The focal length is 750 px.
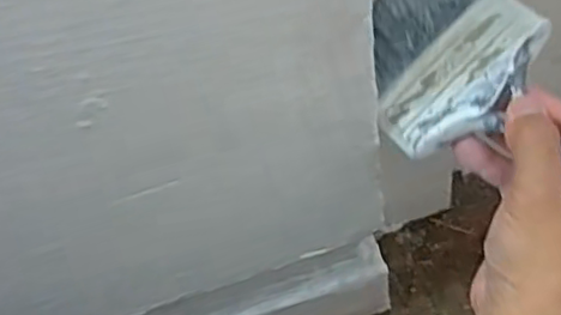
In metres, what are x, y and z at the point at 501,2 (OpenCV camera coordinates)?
(0.116, -0.081, 0.385)

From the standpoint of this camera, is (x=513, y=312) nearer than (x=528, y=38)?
Yes

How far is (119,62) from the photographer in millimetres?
311

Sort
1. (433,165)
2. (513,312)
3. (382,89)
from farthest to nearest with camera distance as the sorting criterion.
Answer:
(433,165) → (382,89) → (513,312)

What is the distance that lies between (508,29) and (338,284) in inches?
8.51

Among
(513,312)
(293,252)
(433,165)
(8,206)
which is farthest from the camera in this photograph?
(433,165)

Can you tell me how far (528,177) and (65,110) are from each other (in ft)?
0.648

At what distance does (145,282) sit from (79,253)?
0.050 meters

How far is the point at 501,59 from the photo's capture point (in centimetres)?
37.1

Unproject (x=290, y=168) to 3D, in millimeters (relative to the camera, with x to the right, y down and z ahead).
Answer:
(6, 6, 394)

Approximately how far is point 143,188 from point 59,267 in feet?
0.223

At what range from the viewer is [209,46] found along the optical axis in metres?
0.317

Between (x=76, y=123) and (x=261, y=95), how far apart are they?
80 millimetres

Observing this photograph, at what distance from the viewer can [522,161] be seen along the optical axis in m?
0.325

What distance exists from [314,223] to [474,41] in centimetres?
14.0

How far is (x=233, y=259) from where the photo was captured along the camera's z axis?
443 mm

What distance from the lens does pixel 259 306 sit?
1.655ft

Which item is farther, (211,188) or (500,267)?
(211,188)

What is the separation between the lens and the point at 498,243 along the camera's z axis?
0.325 metres

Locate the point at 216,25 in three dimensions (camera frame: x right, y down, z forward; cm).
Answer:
(-2.6, -5.3, 31.0)

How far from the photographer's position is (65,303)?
42.7cm

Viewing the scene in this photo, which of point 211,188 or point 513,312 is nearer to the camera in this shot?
point 513,312

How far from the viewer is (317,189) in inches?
16.36
